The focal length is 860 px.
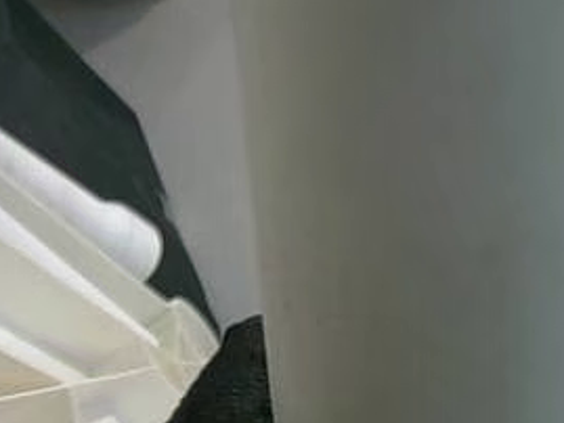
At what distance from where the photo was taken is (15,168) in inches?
17.52

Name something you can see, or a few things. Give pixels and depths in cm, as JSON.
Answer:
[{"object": "leg", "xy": [527, 181], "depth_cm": 5.1}]

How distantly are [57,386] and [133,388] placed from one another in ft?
0.20

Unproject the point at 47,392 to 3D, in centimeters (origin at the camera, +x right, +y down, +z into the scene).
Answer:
(-9.1, 7.2, 35.2)

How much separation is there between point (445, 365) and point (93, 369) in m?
0.37

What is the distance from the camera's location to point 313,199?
56mm

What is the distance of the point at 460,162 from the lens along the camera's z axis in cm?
5.2

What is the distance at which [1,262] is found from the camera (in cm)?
36.2

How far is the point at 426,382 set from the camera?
0.169 feet

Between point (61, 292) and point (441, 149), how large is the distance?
35.7 centimetres

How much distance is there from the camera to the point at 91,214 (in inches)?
18.75

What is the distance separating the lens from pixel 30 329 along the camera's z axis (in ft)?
1.23

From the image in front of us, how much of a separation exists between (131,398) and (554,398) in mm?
380

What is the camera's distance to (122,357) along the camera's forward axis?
42.5 cm

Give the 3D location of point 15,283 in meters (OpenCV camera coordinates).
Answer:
(-0.106, 0.030, 0.369)
